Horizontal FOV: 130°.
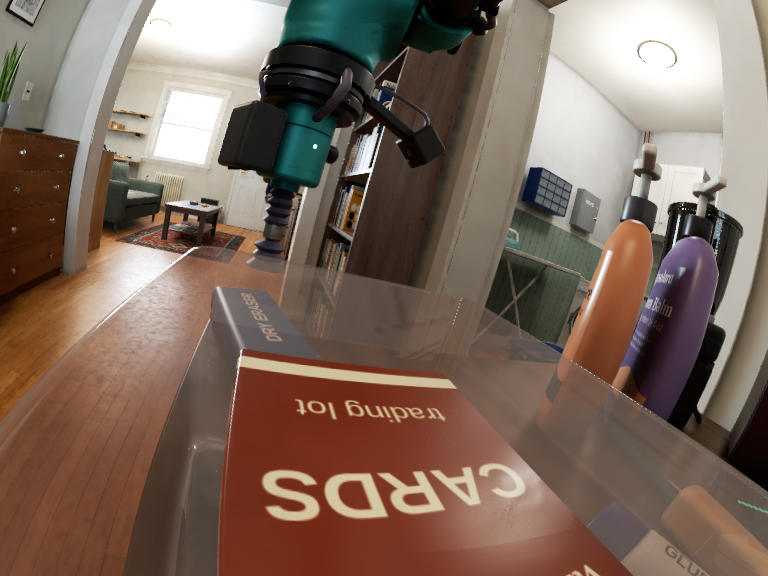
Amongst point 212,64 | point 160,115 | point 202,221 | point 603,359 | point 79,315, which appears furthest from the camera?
point 160,115

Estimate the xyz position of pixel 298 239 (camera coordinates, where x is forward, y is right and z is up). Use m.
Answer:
(2.124, -0.553, 0.314)

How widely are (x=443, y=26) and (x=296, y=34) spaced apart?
83 mm

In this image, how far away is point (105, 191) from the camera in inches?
88.02

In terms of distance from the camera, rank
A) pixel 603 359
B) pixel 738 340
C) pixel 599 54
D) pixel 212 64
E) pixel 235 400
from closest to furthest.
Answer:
1. pixel 235 400
2. pixel 603 359
3. pixel 738 340
4. pixel 599 54
5. pixel 212 64

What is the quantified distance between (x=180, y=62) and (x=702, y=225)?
684.2 centimetres

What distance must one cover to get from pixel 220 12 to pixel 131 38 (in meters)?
1.869

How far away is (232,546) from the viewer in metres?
0.032

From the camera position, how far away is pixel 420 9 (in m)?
0.148

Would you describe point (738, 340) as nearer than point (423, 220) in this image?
Yes

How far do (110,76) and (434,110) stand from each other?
6.971 ft

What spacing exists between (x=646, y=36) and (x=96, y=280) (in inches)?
168.62

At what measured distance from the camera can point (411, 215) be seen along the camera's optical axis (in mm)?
1435

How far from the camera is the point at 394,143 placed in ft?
4.339

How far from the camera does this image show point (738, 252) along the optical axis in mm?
340

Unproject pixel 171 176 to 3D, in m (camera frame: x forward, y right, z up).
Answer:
(5.048, -3.843, 2.016)

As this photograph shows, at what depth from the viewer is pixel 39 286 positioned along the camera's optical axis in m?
1.321

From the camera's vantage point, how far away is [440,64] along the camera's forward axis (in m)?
1.270

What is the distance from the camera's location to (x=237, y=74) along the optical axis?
4813mm

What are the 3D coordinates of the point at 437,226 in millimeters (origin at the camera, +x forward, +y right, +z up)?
(1436, 232, 267)

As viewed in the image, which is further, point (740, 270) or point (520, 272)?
point (520, 272)

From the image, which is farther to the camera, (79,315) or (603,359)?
(79,315)

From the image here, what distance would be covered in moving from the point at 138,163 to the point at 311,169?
22.454ft
